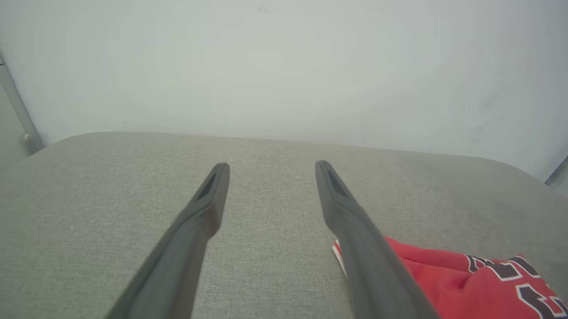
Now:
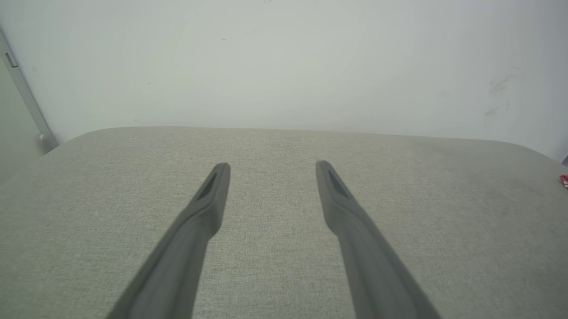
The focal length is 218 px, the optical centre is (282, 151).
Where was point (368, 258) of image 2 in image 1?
on the gripper
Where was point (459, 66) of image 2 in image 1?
[450, 83]
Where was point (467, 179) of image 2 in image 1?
[451, 199]
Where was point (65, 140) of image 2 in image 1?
[51, 141]
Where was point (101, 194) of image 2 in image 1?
[78, 206]
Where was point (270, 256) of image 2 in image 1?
[246, 279]
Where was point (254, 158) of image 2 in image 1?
[239, 172]
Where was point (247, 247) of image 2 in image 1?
[224, 269]
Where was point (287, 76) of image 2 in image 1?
[279, 86]
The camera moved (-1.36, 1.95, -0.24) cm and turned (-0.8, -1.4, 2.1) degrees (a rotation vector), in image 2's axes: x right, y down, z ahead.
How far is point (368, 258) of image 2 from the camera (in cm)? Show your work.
In image 1: it moves with the camera, so can't triangulate
Depth by eye ≈ 6.0 cm
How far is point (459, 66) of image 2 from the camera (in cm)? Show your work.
In image 1: (450, 83)
Lens distortion: too large to triangulate
Depth by eye ≈ 61.5 cm
